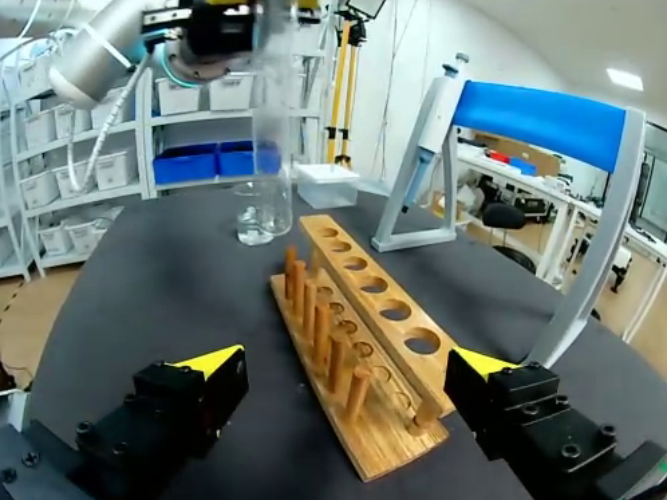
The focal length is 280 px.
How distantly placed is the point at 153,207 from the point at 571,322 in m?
0.744

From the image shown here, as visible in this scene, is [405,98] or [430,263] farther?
[405,98]

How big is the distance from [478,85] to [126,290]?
51.7 centimetres

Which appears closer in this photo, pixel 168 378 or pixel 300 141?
pixel 168 378

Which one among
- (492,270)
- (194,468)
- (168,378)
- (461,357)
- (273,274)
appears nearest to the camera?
(168,378)

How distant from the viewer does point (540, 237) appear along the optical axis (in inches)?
102.25

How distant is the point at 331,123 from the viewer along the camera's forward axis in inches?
66.14

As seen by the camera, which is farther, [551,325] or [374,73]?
[374,73]

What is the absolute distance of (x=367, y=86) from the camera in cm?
223.6

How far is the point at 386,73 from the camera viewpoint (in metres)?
2.227

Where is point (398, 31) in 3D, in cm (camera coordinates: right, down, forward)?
(58.5, -208.8, 205.2)

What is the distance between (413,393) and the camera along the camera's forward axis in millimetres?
193

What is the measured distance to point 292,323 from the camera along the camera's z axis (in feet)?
0.849

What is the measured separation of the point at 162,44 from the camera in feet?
0.595

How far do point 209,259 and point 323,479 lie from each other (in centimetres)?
32.1

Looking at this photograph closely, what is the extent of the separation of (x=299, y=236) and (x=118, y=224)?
39.5 centimetres

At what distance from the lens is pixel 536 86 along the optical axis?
301.3cm

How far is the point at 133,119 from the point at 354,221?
1.800 metres

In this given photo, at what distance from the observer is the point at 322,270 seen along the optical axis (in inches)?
13.57

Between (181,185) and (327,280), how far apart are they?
1.627 metres

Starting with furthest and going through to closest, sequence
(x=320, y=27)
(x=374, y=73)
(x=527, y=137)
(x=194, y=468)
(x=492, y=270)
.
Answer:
(x=374, y=73), (x=320, y=27), (x=492, y=270), (x=527, y=137), (x=194, y=468)

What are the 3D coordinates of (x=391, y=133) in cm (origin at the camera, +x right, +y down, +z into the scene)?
(56.3, -115.1, 258.0)

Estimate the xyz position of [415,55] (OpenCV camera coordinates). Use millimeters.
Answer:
(797, -1955, 2260)
